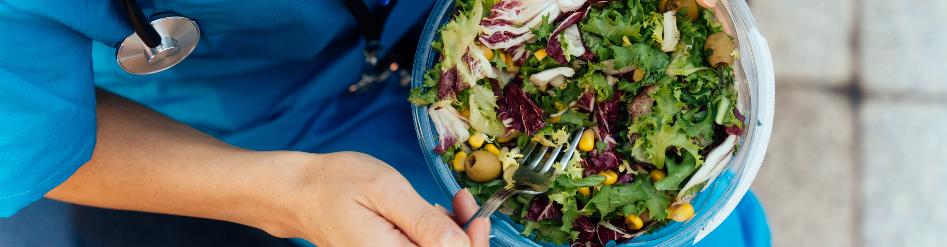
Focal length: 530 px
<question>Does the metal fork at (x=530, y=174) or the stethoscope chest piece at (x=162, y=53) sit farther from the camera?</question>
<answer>the metal fork</answer>
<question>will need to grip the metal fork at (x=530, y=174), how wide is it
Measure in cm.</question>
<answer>2.6 cm</answer>
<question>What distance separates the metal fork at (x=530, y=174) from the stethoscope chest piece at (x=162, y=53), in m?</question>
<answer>0.217 m</answer>
